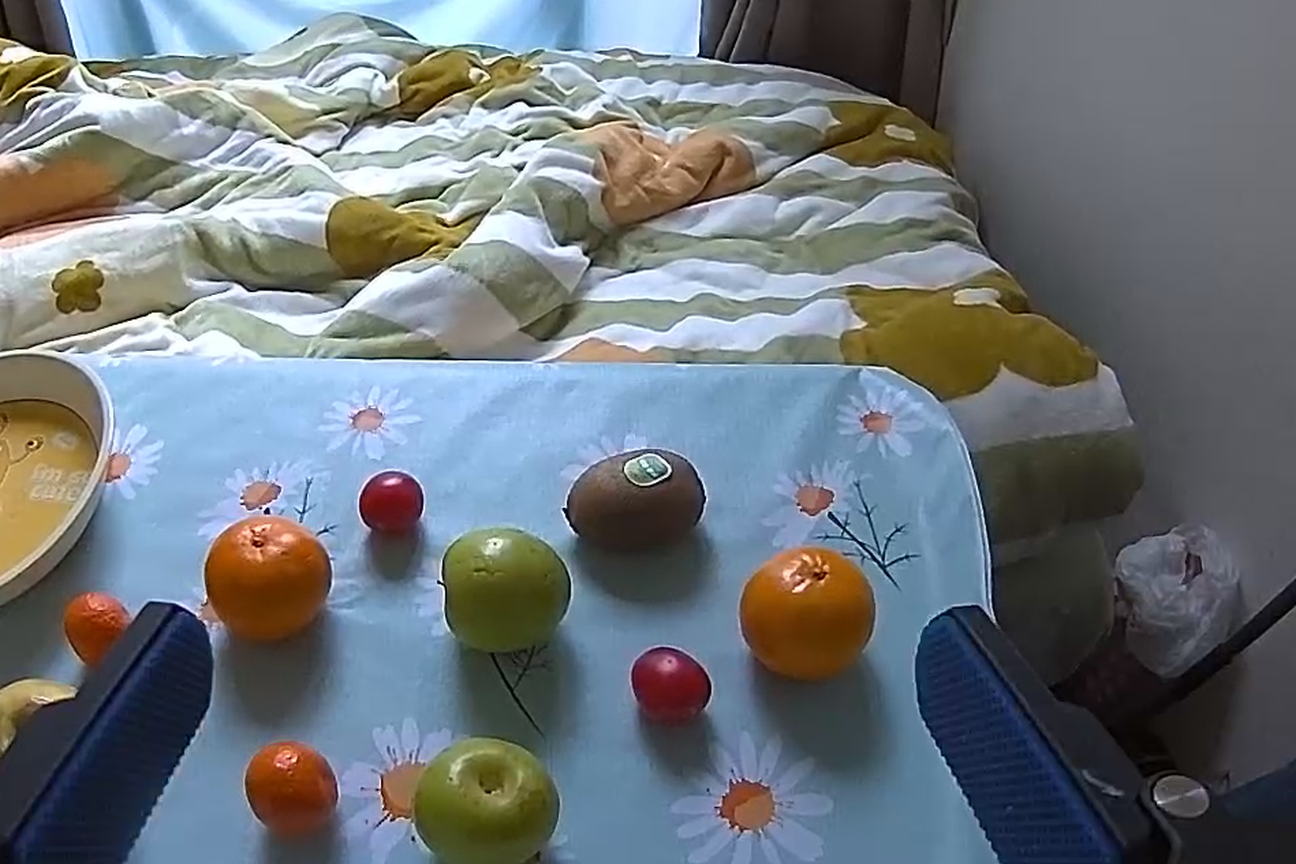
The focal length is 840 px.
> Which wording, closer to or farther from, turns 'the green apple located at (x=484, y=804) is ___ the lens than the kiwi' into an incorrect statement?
farther from
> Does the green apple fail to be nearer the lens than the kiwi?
no
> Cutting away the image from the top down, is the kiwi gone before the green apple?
yes
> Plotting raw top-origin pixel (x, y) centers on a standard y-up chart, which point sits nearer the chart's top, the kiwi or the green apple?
the green apple
